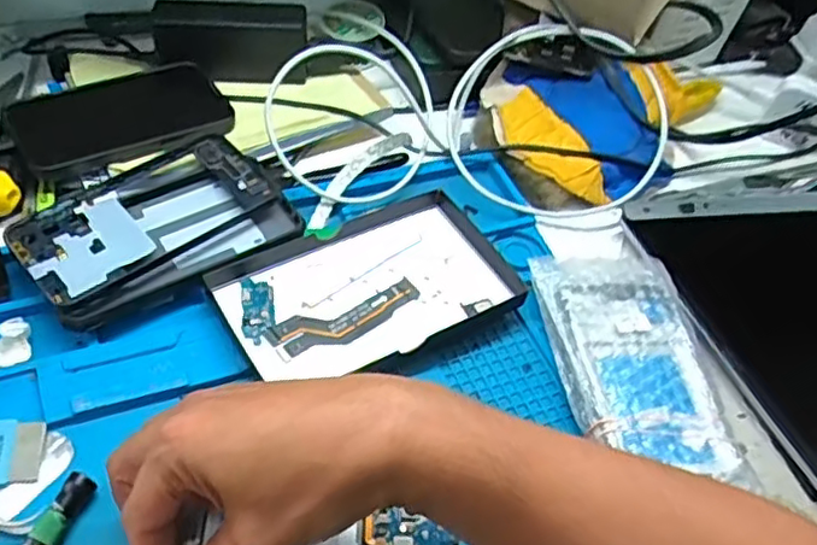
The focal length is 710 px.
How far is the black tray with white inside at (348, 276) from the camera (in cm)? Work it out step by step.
Endpoints: (236, 337), (493, 246)
Real size ≈ 17.2 cm
Apparent size = √((493 − 236)² + (337 − 246)²) = 273 px
Distance from the camera = focal length × real size / apparent size = 710 × 17.2 / 273 = 44.7 cm
